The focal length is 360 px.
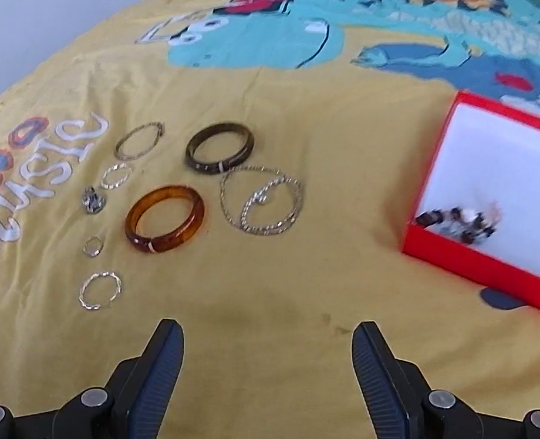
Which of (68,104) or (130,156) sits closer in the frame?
(130,156)

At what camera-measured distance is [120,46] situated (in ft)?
2.31

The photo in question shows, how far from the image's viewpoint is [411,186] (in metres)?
0.31

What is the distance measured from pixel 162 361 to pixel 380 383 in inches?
2.36

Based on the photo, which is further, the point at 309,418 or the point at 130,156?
the point at 130,156

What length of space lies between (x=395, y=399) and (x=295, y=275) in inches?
7.39

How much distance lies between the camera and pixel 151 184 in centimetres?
36.0

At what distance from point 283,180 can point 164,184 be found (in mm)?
122

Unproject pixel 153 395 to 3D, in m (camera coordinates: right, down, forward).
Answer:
(-0.030, 0.045, 0.081)

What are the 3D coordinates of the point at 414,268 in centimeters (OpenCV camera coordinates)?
(10.7, 3.5, 25.0)

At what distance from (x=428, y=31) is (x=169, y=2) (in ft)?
2.71

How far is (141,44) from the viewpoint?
67.9 centimetres

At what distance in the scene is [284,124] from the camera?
0.39 m

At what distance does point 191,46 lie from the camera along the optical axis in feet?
2.00

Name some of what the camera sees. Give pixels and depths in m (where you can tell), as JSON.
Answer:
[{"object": "amber bangle", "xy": [165, 220]}, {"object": "small ring", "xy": [92, 245]}, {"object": "red box", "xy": [523, 210], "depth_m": 0.271}, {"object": "dark brown bangle", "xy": [219, 148]}, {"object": "twisted silver hoop", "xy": [100, 290]}]

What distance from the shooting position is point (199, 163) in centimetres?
36.1

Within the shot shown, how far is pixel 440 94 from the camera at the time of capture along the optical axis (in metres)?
0.39

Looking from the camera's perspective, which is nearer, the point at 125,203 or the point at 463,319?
the point at 463,319
